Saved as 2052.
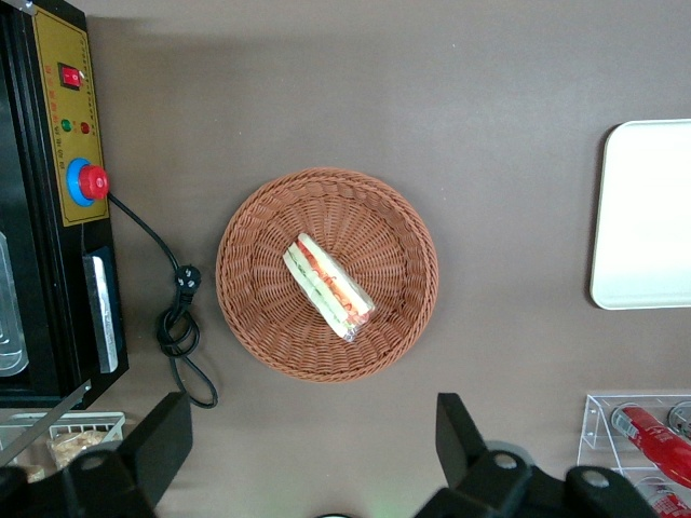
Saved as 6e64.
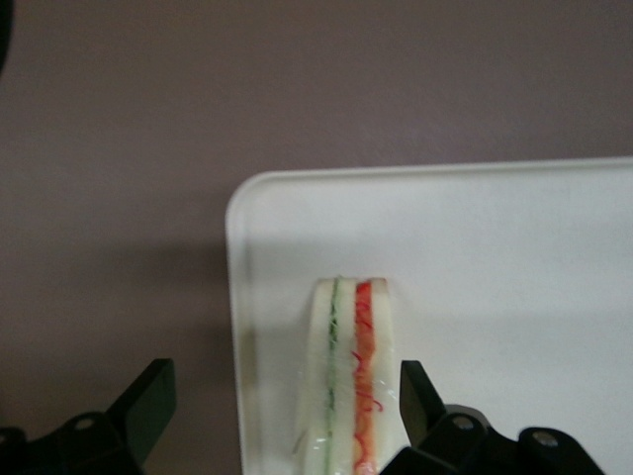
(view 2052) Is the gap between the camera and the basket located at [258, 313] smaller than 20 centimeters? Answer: no
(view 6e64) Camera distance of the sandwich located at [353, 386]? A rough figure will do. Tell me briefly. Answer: Somewhere near 22 centimeters.
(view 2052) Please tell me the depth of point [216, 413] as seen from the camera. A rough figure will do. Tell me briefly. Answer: Depth: 66 centimeters.
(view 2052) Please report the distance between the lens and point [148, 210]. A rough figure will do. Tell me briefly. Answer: Estimated at 58 centimeters.
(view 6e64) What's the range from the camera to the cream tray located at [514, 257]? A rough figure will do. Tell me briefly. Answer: Looks like 26 centimeters.
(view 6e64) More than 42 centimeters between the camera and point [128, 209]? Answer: no
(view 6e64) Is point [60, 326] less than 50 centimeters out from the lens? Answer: yes
